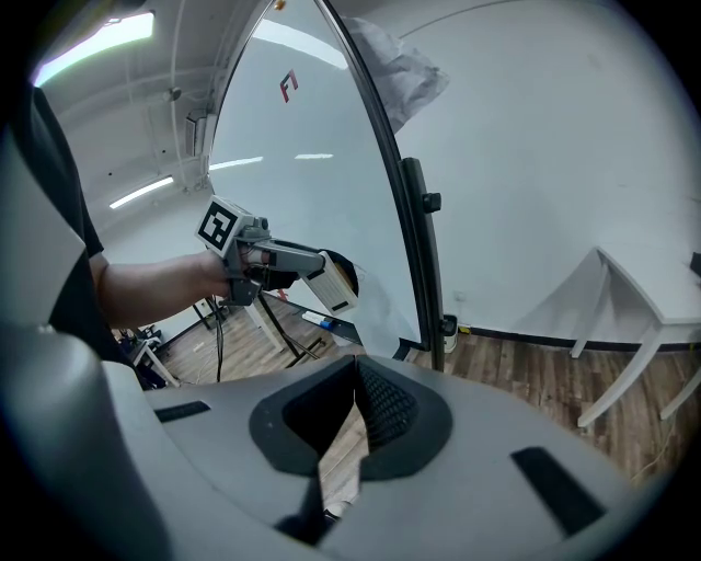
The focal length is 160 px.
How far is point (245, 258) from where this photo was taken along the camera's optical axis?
20.5cm

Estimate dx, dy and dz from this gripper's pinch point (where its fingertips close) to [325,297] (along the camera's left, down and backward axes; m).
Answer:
(0.040, -0.018, -0.166)

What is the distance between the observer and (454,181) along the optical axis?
2.614 feet

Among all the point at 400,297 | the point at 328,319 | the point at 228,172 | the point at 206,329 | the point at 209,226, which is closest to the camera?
the point at 209,226

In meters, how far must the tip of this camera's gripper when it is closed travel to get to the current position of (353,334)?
0.314

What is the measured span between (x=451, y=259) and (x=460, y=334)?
0.646 meters

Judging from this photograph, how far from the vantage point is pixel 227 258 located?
19.1 cm

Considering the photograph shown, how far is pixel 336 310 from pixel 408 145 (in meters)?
1.103

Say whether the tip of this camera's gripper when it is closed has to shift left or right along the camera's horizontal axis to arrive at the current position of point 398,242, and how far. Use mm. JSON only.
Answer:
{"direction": "right", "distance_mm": 74}

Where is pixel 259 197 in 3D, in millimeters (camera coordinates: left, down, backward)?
(301, -250, -454)

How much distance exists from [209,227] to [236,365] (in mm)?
2309

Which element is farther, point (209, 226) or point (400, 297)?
point (400, 297)

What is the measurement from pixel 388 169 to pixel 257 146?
1.289 feet

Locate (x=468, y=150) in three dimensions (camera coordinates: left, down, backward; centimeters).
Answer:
(-62.6, -69.0, -66.4)

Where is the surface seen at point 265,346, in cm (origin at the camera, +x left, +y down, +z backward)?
(112.0, 89.2, -186.0)

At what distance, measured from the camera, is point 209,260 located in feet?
0.661

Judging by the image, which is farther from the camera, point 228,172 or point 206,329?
point 206,329

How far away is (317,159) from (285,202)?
0.162 m

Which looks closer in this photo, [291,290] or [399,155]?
[399,155]

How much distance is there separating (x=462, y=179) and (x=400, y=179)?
2.986ft

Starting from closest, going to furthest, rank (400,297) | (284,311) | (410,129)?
(400,297) → (410,129) → (284,311)

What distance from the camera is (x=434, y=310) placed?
0.241 meters

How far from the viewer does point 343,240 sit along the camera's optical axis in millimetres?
313

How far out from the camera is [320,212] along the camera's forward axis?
31.4 cm

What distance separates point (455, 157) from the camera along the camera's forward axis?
725mm

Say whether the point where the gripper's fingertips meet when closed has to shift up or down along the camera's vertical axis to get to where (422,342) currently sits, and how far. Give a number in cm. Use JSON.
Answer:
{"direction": "down", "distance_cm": 7.7}

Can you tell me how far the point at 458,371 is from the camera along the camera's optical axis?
93.5 centimetres
